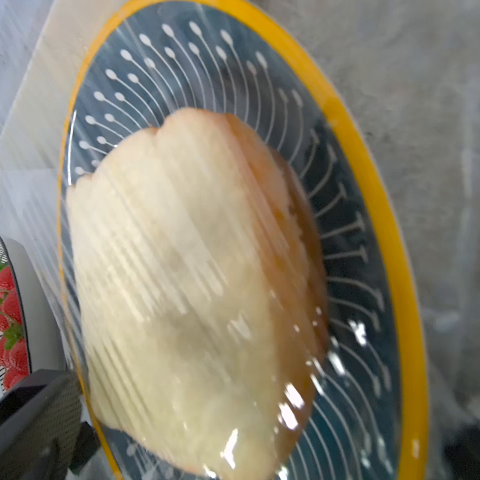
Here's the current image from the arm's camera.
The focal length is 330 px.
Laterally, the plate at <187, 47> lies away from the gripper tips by 20 mm left.
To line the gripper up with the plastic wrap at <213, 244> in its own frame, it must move 34 mm up.
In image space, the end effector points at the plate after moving up.
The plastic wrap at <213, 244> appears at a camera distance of 97 mm.
